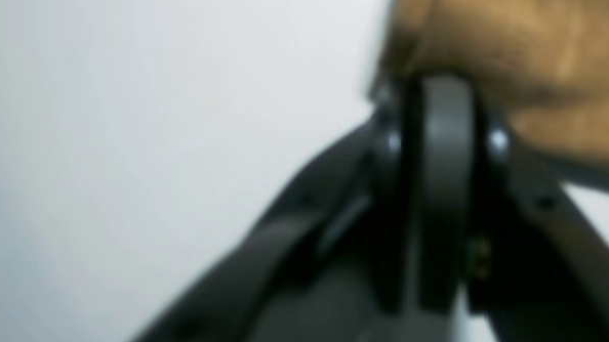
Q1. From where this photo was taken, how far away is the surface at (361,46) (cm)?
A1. 12.4 cm

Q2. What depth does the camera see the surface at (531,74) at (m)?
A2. 0.117 m

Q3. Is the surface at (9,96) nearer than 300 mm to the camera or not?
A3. yes

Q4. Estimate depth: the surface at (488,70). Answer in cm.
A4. 11.7 cm

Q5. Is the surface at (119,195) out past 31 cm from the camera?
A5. no

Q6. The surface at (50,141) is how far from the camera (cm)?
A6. 13.3 cm

